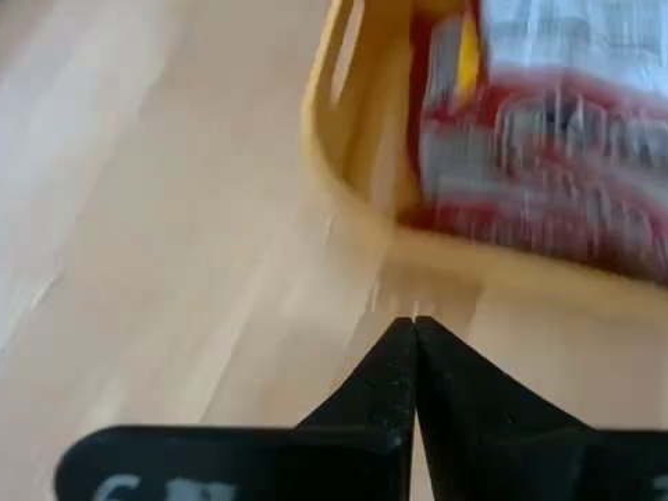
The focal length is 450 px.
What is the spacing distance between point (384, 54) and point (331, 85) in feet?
0.21

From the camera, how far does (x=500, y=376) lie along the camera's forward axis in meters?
0.07

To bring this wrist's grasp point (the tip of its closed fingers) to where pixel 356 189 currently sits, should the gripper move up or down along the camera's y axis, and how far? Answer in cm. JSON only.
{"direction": "up", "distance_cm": 4.8}

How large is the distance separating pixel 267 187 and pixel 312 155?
3.44 inches

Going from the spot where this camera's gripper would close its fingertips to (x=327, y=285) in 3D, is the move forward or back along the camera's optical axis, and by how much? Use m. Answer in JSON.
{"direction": "forward", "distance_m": 0.098}

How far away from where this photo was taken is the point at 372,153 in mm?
211

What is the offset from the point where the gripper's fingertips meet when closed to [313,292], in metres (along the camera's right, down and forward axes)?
(-0.027, -0.001, 0.097)

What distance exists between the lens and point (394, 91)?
211 millimetres

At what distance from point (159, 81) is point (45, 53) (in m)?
0.06

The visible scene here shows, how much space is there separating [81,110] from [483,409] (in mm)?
247

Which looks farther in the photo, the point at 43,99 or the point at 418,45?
the point at 43,99

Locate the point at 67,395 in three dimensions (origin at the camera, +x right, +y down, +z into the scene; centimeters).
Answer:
(-11.3, 6.2, 19.8)

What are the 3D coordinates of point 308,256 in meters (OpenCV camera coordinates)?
(-0.012, 0.003, 0.210)

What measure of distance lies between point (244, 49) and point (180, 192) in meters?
0.09

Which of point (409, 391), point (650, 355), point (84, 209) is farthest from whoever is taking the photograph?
point (84, 209)

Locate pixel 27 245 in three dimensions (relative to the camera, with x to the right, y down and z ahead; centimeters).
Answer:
(-14.1, -0.2, 21.7)

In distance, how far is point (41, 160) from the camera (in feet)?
0.75

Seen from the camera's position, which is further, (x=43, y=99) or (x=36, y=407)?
(x=43, y=99)

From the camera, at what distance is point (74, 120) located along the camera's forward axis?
0.23 meters

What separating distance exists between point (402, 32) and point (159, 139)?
12.8cm

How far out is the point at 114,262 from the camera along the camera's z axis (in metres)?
0.21

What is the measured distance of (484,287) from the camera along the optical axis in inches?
8.00

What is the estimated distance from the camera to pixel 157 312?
20.6 centimetres

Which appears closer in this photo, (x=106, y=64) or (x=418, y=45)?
(x=418, y=45)

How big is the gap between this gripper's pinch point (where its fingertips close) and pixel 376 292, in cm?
9.6

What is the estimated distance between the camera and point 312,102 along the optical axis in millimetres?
141

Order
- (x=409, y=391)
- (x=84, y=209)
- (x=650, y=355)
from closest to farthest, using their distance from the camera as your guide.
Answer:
(x=409, y=391) < (x=650, y=355) < (x=84, y=209)
